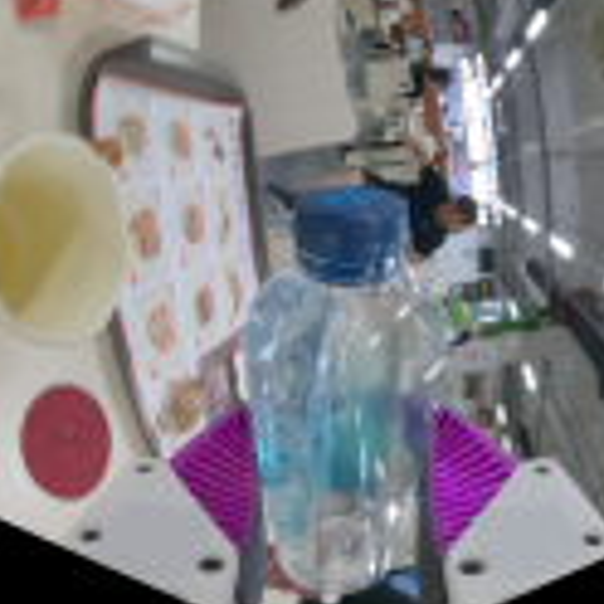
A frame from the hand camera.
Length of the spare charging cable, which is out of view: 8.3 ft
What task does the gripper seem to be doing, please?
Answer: Gripping a plastic bottle
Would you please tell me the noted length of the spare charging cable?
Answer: 8.3 ft
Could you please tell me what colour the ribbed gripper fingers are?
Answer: The ribbed gripper fingers are purple.
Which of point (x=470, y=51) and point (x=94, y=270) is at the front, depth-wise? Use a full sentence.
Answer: From the camera's viewpoint, the closer of point (x=470, y=51) and point (x=94, y=270) is point (x=94, y=270).
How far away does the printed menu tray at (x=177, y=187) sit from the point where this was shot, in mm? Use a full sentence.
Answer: Measured from the camera, the printed menu tray at (x=177, y=187) is 391 mm away.
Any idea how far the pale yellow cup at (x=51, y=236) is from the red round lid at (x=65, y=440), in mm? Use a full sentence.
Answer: A straight line from the pale yellow cup at (x=51, y=236) to the red round lid at (x=65, y=440) would be 150 mm long.
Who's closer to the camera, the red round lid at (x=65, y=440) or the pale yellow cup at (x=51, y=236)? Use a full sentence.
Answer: In the comparison between the red round lid at (x=65, y=440) and the pale yellow cup at (x=51, y=236), the closer to the camera is the pale yellow cup.
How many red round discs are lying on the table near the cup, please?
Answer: Just one
